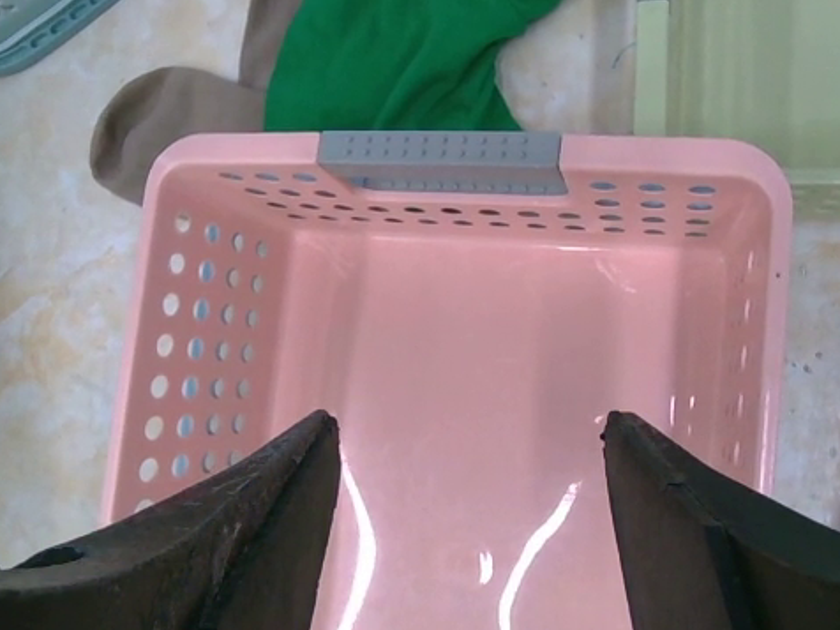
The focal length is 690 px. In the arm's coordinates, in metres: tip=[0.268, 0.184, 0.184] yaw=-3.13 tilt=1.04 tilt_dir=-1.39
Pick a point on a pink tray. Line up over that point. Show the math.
Pink tray: pixel (470, 332)
Spot straight below the gripper: (568, 427)
Error right in the picture ~ -0.041 m
Error up in the picture ~ 0.039 m
Picture right, in the arm's axes = (cos(yaw), sin(yaw)) = (cos(-3.13), sin(-3.13)) = (-1.000, -0.012)
Picture up, in the arm's axes = (-sin(yaw), cos(yaw)) = (0.012, -1.000)
Move = error right * picture right + error up * picture up = -0.041 * (-1.000, -0.012) + 0.039 * (0.012, -1.000) = (0.041, -0.039) m
Goal = tip + move = (0.268, 0.184) + (0.041, -0.039) = (0.309, 0.145) m
Distance to move = sqrt(0.041**2 + (-0.039)**2) = 0.057 m
Lined up before the move (within 0.02 m)? 0.057 >= 0.02, so no
